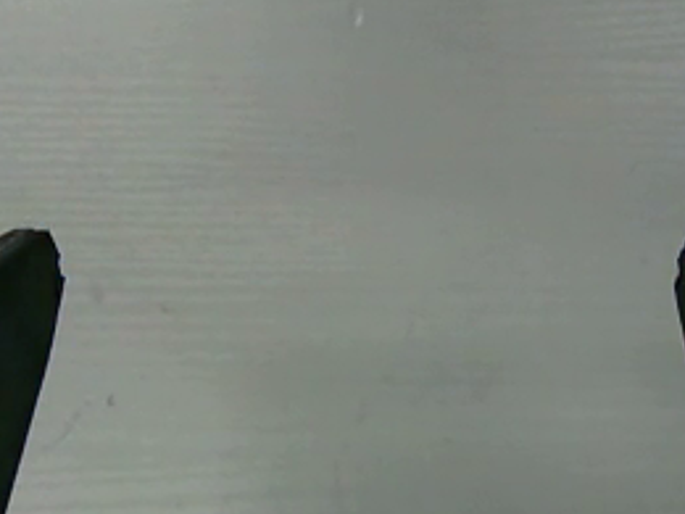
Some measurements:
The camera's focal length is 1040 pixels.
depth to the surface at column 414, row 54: 24.9 cm
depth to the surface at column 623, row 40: 24.6 cm
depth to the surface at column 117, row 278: 25.9 cm
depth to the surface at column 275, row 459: 26.2 cm
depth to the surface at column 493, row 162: 25.1 cm
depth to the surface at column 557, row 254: 25.3 cm
